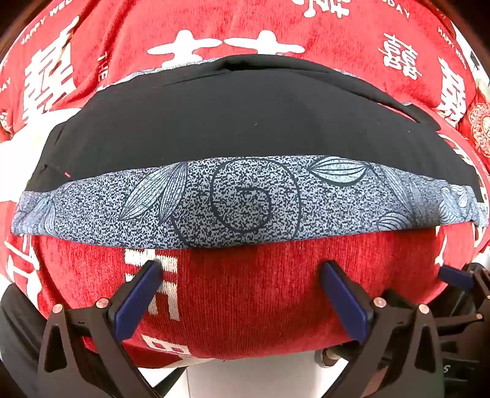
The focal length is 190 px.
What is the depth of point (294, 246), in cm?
10.6
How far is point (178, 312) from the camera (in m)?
0.097
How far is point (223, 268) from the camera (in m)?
0.102
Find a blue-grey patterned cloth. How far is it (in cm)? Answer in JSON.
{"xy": [218, 202], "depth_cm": 10.5}
